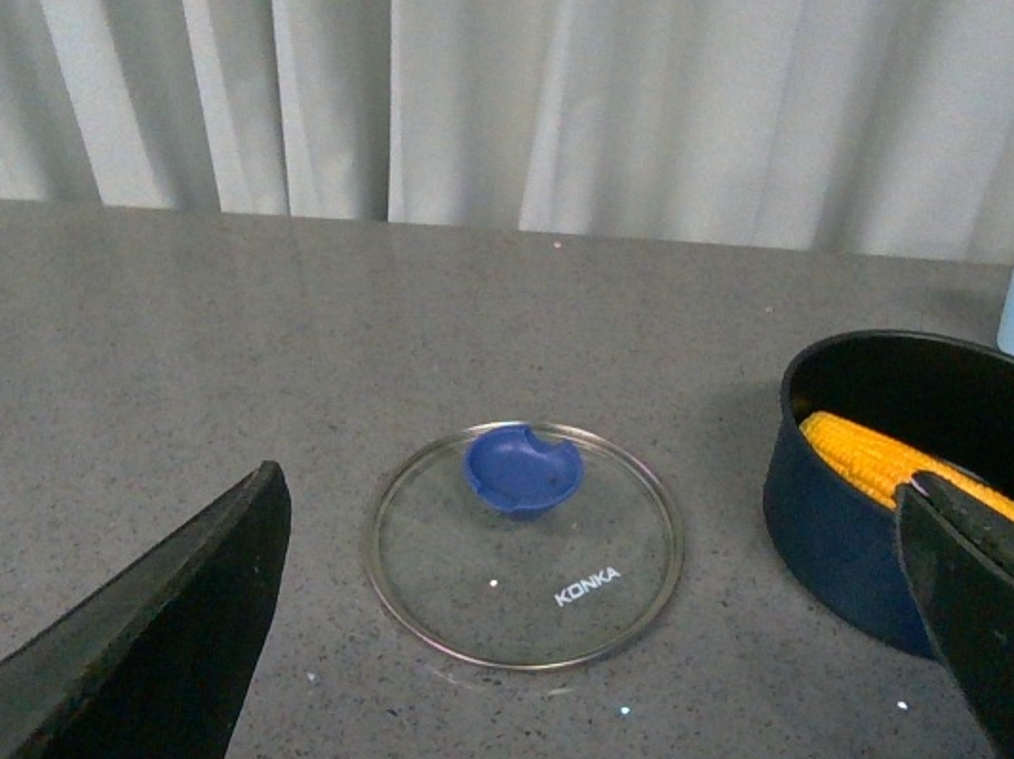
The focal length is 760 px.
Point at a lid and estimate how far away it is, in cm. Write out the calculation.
Pixel: (524, 543)
Endpoints: (367, 539), (681, 554)
Size in pixels = √((681 − 367)² + (554 − 539)²) = 314 px
Real size ≈ 16.6 cm
Distance from the camera = focal length × real size / size in pixels = 760 × 16.6 / 314 = 40.2 cm
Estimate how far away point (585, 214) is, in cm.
73.0
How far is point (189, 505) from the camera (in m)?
0.426
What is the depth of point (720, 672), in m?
0.344
